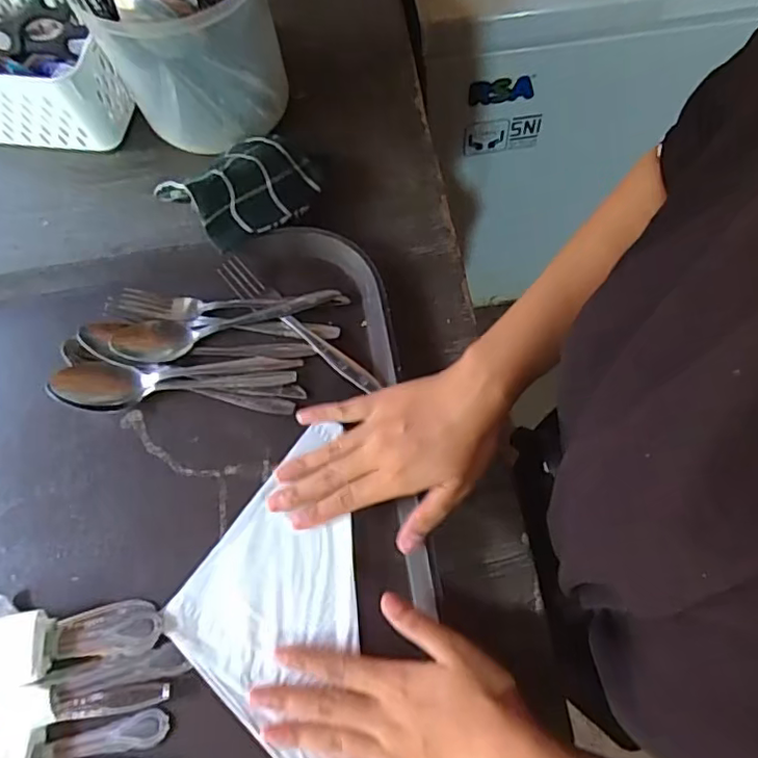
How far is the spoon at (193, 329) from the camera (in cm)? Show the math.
Edges: (111, 303), (348, 301)
True size across the line of sight ≈ 18.2 cm
Size in pixels = √((348 − 111)² + (303 − 301)²) = 237 px
Focal length ≈ 600 px
Depth = focal length × true size / size in pixels = 600 × 18.2 / 237 = 46.1 cm
